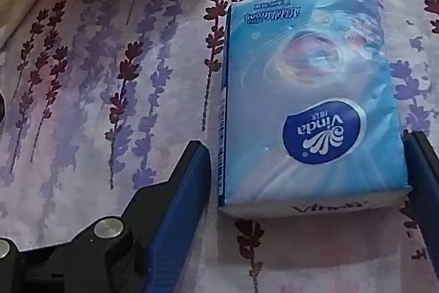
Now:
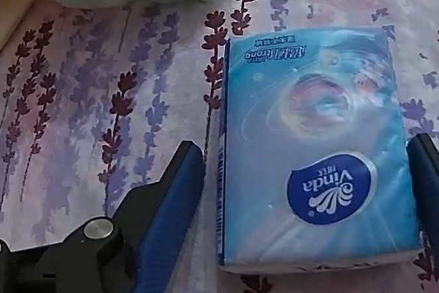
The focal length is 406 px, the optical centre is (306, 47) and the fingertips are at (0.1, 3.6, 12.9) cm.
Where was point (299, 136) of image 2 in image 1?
[293, 85]
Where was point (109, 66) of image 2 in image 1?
[117, 37]
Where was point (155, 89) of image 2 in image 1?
[159, 55]
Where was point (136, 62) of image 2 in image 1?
[142, 33]
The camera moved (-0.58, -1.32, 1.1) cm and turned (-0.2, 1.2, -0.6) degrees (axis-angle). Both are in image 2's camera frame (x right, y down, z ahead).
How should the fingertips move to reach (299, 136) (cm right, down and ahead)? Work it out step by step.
Same point in image 1: (293, 85)
Lens distortion: small
Corrected for the turn = (293, 85) rotated by (0.2, -1.2, 0.6) degrees = (284, 83)
Disparity in y = 83 - 136 = -53 px
Pixels from centre = 83 - 47 = 36 px
Depth = (focal length × move down - pixels from centre × move ahead) / disparity = (406 × (-1.32) - 36 × 1.1) / (-53) = (-535.92 - 39.6) / (-53) = -575.52 / (-53) = 10.9 cm
Right of the camera = (x - centre x) × depth / focal length = (299 - 306) × 10.9 / 406 = -0.2 cm
Down from the camera = (y - centre y) × depth / focal length = (136 - 47) × 10.9 / 406 = 2.4 cm
From the fingertips = (right, down, depth) - fingertips = (-0.2, 2.4, 10.9) - (0.1, 3.6, 12.9) = (-0.3, -1.2, -2.0) cm
Between the fingers? maybe
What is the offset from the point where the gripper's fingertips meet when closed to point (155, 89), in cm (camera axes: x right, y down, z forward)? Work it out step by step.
Same point in image 1: (159, 55)
Lens distortion: small
Corrected for the turn = (159, 55) rotated by (0.2, -1.2, 0.6) degrees = (149, 52)
Disparity in y = 52 - 89 = -37 px
Pixels from centre = 52 - 47 = 5 px
Depth = (focal length × move down - pixels from centre × move ahead) / disparity = (406 × (-1.32) - 5 × 1.1) / (-37) = (-535.92 - 5.5) / (-37) = -541.42 / (-37) = 14.6 cm
Right of the camera ≈ -5.7 cm
Down from the camera ≈ 1.6 cm
From the fingertips = (right, down, depth) - fingertips = (-5.7, 1.6, 14.6) - (0.1, 3.6, 12.9) = (-5.8, -2.0, 1.7) cm
Between the fingers? no
